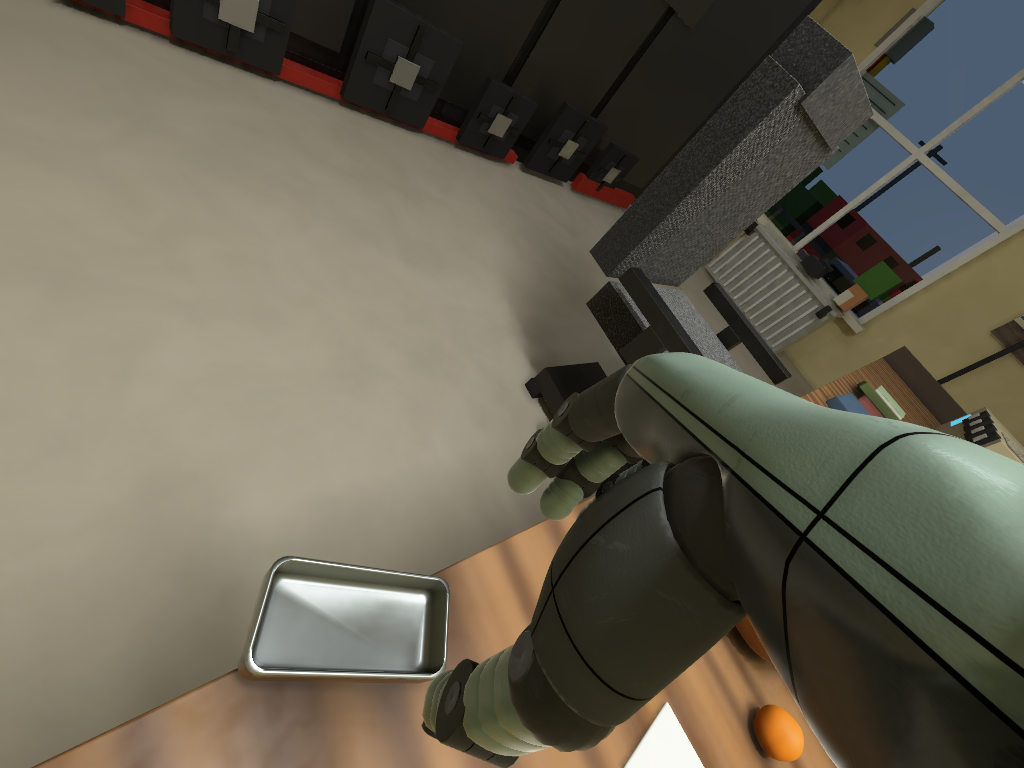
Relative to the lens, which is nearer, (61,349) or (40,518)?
(40,518)

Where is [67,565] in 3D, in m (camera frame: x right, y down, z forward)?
(-0.779, 0.318, 0.770)

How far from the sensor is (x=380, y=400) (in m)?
1.34

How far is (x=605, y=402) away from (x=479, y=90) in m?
2.95

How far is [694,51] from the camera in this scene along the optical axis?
302.3 cm

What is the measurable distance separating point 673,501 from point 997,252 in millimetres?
5132

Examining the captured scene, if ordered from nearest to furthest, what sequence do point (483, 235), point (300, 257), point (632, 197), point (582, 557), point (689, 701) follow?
1. point (582, 557)
2. point (689, 701)
3. point (300, 257)
4. point (483, 235)
5. point (632, 197)

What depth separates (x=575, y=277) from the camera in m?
2.63

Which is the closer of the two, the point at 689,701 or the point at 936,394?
the point at 689,701

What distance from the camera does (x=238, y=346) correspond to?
46.25 inches

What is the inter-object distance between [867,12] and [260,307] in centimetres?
548.9

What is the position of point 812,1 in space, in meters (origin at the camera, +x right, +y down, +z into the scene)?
(2.150, -2.736, 3.145)

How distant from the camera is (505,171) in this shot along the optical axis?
2.92m

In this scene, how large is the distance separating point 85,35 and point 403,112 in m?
1.23

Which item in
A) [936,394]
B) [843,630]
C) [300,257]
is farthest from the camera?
[936,394]

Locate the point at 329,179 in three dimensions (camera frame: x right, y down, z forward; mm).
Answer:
(-747, -836, 1798)

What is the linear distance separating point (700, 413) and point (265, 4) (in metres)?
2.38

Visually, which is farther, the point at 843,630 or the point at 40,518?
the point at 40,518

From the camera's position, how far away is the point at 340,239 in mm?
1636

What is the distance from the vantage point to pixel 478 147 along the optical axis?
106.85 inches

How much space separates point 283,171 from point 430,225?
2.029 ft

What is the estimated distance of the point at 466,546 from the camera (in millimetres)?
1232

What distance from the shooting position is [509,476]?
0.23 m
